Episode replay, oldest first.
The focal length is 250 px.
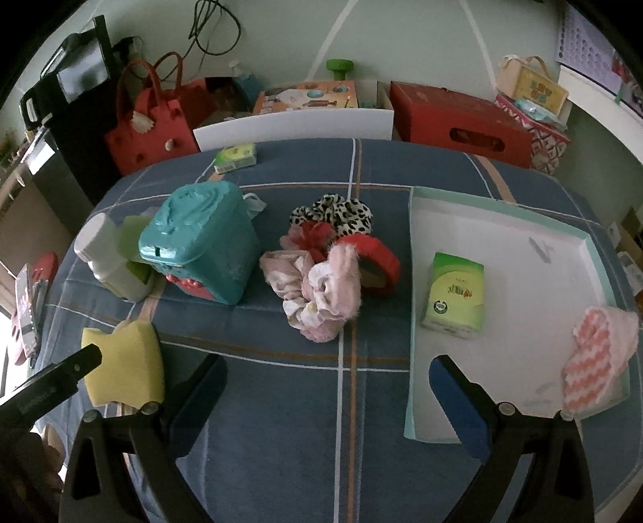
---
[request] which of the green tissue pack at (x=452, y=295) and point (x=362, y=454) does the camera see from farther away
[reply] the green tissue pack at (x=452, y=295)
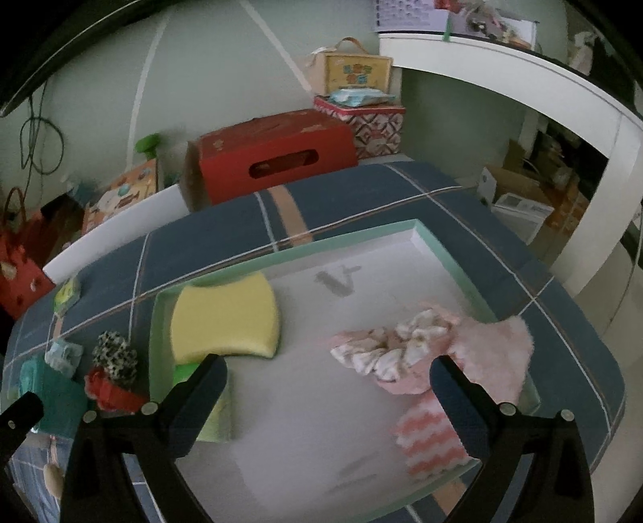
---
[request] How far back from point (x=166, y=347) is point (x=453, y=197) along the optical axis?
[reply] about 6.0 in
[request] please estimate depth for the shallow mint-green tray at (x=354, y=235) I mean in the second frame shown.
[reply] about 10.0 in
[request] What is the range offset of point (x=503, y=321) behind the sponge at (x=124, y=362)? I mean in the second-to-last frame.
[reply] about 1.4 in
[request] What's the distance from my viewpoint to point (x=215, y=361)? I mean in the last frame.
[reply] about 3.5 in
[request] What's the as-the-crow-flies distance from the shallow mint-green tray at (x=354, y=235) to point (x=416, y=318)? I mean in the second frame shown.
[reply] about 4.5 in
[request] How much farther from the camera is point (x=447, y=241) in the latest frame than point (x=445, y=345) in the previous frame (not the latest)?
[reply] 4.2 in
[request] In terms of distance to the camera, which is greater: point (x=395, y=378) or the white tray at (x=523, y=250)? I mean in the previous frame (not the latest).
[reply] the white tray at (x=523, y=250)
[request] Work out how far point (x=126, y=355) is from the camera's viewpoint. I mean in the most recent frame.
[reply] about 6.7 in
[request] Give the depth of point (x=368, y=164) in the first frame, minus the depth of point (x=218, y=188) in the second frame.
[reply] -4.7 in
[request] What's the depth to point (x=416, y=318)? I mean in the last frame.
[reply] about 6.7 in
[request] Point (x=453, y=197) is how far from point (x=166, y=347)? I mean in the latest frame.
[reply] about 17.0 in
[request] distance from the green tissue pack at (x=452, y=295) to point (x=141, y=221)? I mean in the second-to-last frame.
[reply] about 11.6 in
